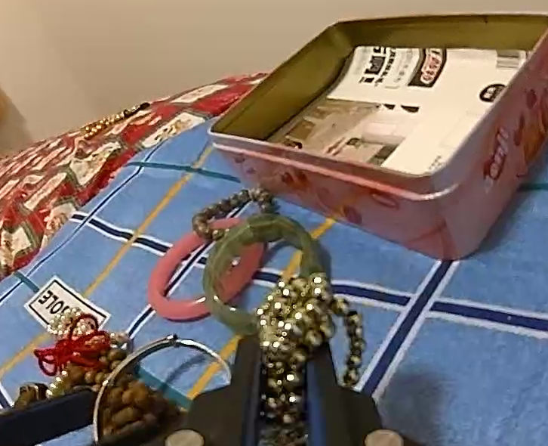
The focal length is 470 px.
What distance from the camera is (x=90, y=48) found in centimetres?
203.3

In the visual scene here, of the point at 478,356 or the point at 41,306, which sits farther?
the point at 41,306

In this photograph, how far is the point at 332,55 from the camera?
368 mm

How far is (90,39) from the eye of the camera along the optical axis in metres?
2.001

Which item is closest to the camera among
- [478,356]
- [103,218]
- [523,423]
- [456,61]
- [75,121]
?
[523,423]

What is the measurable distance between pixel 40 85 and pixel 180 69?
930mm

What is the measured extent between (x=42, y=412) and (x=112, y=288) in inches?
5.62

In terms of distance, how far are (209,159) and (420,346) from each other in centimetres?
26.1

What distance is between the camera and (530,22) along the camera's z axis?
224 mm

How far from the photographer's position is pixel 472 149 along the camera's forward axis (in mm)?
173

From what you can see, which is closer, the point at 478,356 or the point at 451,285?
the point at 478,356

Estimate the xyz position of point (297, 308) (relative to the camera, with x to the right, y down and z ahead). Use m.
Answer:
(0.006, 0.022, 0.119)

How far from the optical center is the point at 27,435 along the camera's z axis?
0.167m

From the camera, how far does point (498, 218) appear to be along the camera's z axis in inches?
7.74

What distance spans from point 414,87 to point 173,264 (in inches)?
8.13

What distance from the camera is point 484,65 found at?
273 mm

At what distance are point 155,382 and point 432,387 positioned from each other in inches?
5.40

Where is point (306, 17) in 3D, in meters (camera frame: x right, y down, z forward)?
(0.108, -0.682, 1.424)

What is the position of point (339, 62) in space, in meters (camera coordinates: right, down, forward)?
(0.055, -0.136, 0.374)

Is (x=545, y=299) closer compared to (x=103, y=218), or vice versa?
(x=545, y=299)

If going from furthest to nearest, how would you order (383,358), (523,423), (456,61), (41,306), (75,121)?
1. (75,121)
2. (41,306)
3. (456,61)
4. (383,358)
5. (523,423)

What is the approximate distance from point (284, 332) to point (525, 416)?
8.6cm

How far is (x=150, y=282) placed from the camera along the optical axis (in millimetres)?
283
